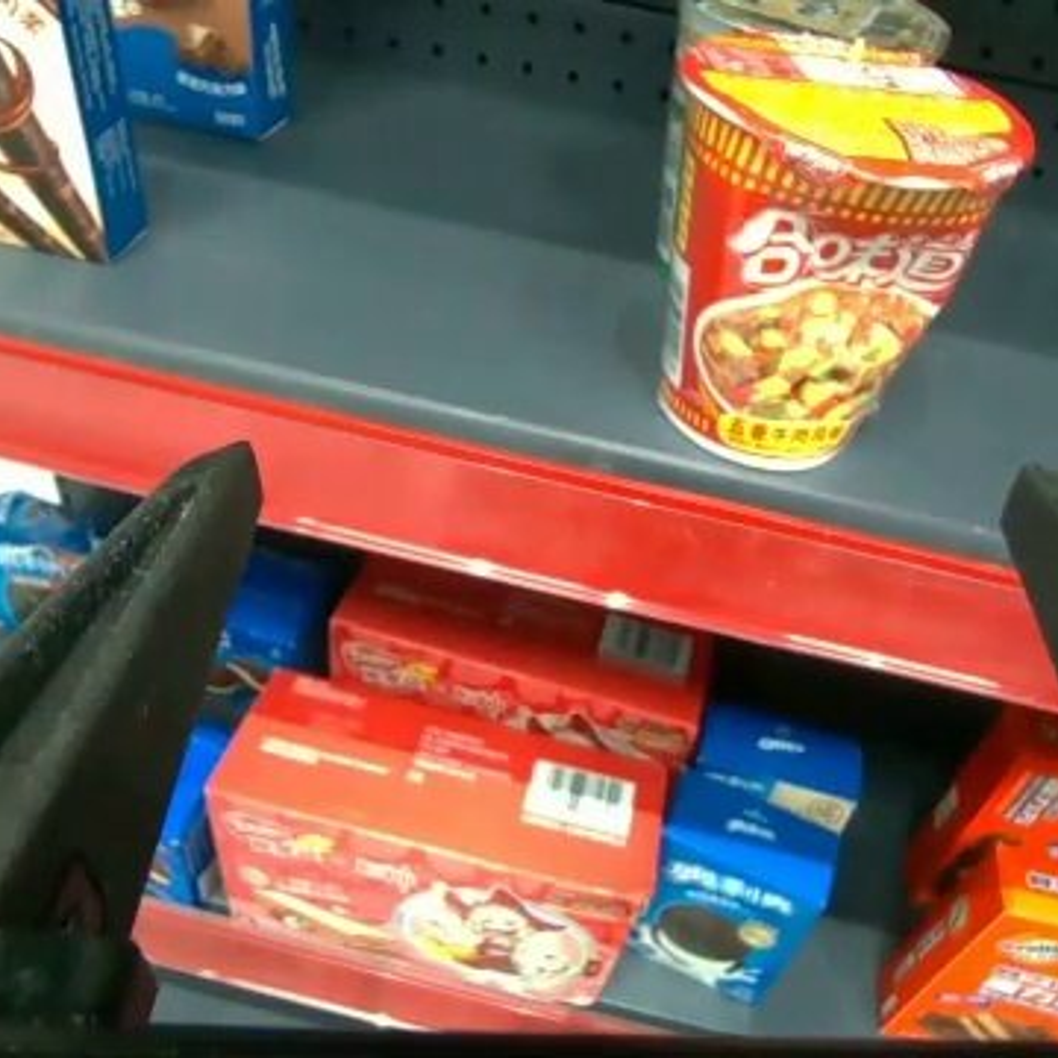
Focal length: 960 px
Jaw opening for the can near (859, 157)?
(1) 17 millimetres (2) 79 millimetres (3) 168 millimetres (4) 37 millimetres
2
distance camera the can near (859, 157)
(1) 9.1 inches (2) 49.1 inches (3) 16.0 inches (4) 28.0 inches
1
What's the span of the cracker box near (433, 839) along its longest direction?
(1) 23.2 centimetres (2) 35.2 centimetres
1
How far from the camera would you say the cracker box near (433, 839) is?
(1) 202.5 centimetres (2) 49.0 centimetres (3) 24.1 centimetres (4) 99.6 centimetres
2
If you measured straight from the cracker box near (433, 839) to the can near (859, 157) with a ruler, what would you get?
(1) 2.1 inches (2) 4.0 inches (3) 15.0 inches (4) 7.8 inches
3
